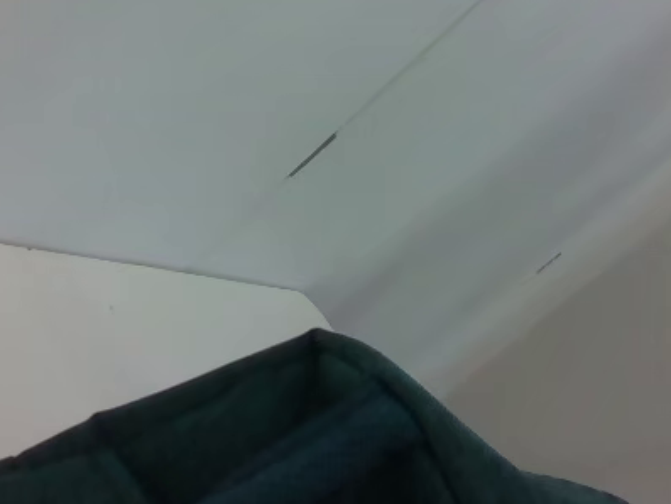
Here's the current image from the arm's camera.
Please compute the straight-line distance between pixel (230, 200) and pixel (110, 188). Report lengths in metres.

0.117 m

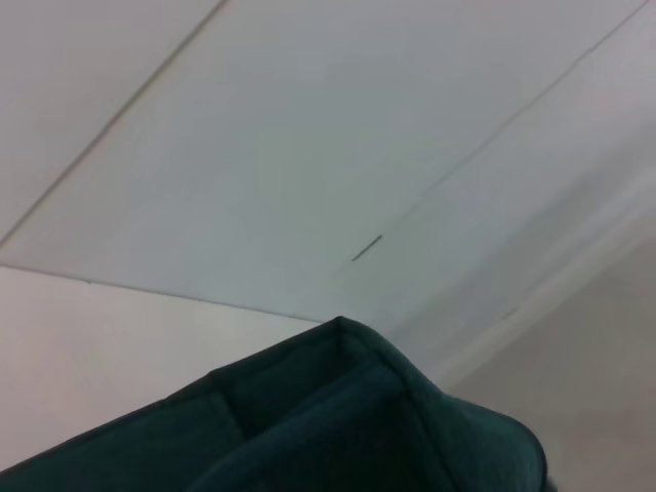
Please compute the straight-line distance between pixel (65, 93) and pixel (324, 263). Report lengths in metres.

0.379 m

